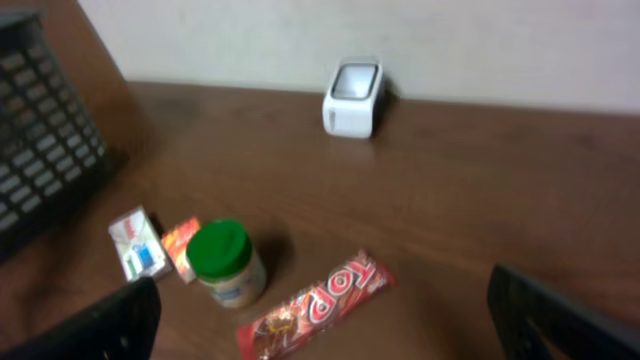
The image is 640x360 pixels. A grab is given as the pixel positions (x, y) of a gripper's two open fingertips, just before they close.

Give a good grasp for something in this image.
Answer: [[191, 286], [260, 237]]

